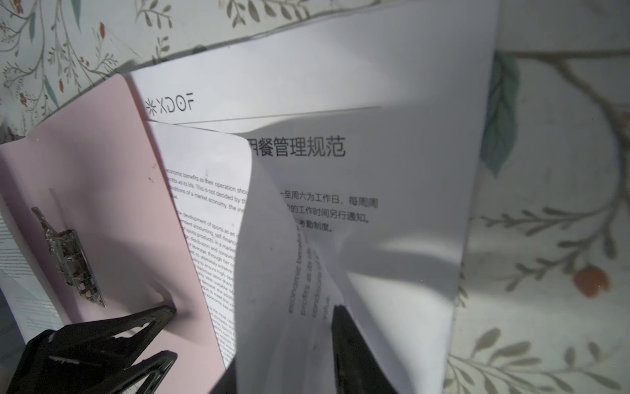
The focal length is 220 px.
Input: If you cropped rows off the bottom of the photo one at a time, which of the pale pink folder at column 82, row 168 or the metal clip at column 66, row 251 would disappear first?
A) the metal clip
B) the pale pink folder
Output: A)
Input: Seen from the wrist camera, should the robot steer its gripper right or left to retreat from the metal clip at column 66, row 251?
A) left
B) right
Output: B)
